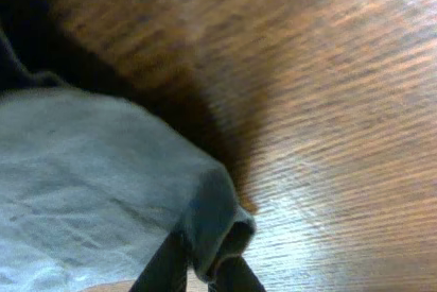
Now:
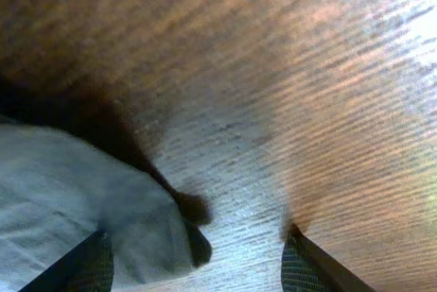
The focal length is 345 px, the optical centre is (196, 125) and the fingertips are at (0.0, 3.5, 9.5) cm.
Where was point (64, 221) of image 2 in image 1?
[121, 209]
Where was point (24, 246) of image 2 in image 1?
[77, 227]
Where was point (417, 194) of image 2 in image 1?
out of view
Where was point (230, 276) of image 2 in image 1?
[291, 274]
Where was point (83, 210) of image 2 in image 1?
[144, 199]
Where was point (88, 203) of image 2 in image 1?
[152, 192]
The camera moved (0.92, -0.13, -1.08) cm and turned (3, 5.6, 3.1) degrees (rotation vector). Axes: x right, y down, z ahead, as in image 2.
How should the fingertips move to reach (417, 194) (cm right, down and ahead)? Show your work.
In image 1: out of view, so can't triangulate
Depth ≈ 7.5 cm
Right of the camera = (x - centre x) × depth / focal length = (417 - 196) × 7.5 / 345 = 4.8 cm
Down from the camera = (y - centre y) × depth / focal length = (194 - 125) × 7.5 / 345 = 1.5 cm
Offset = (right, down, depth) - fingertips = (4.8, 1.5, 7.5) - (0.0, 3.5, 9.5) = (4.8, -2.0, -2.0) cm
Between the fingers? no
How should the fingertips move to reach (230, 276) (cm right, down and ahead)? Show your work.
In image 1: (291, 274)
Lens distortion: small
Without the rotation = (291, 274) rotated by (-3, -5.6, -3.1) degrees = (266, 288)
Parallax in x = 266 - 230 = 36 px
Pixels from centre = 266 - 196 = 70 px
Depth = (focal length × move right - pixels from centre × move ahead) / parallax = (345 × 0.92 - 70 × (-1.08)) / 36 = (317.4 - (-75.6)) / 36 = 393 / 36 = 10.9 cm
Right of the camera = (x - centre x) × depth / focal length = (230 - 196) × 10.9 / 345 = 1.1 cm
Down from the camera = (y - centre y) × depth / focal length = (276 - 125) × 10.9 / 345 = 4.8 cm
Offset = (right, down, depth) - fingertips = (1.1, 4.8, 10.9) - (0.0, 3.5, 9.5) = (1.1, 1.3, 1.4) cm
Between the fingers? maybe
